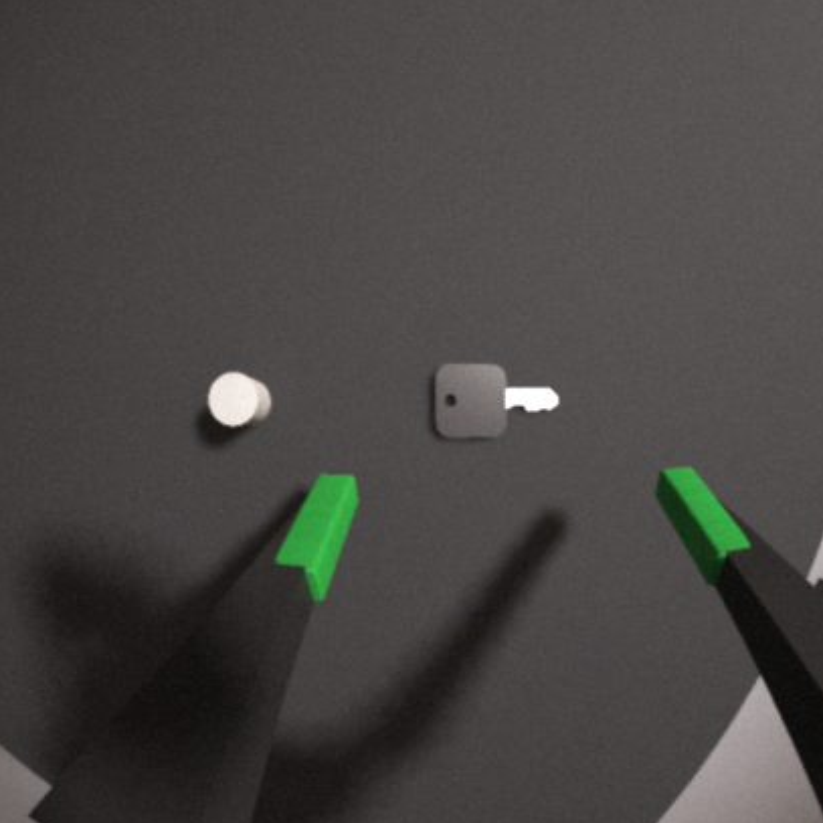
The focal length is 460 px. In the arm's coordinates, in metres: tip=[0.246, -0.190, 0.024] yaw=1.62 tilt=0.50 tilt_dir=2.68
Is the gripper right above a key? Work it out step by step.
Key: at (480, 401)
Spot straight below the gripper: (482, 479)
Error right in the image ≈ -0.001 m
Error up in the image ≈ 0.025 m
Image right, in the arm's axes = (cos(yaw), sin(yaw)) = (cos(1.62), sin(1.62)) = (-0.049, 0.999)
Image up, in the arm's axes = (-sin(yaw), cos(yaw)) = (-0.999, -0.049)
Move = error right * image right + error up * image up = -0.001 * (-0.049, 0.999) + 0.025 * (-0.999, -0.049) = (-0.025, -0.002) m
Goal = tip + move = (0.246, -0.190) + (-0.025, -0.002) = (0.221, -0.192) m
Distance to move = sqrt((-0.025)^2 + (-0.002)^2) = 0.025 m
Lined up (within 0.02 m)? 0.025 >= 0.02, so no
